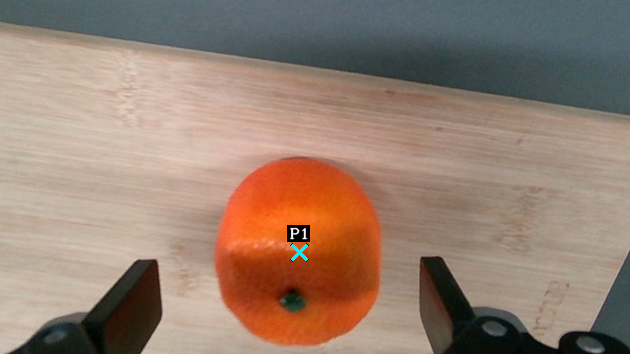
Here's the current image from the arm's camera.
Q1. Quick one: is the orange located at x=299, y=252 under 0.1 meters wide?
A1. Yes.

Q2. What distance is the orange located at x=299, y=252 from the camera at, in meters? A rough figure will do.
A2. 0.15 meters.

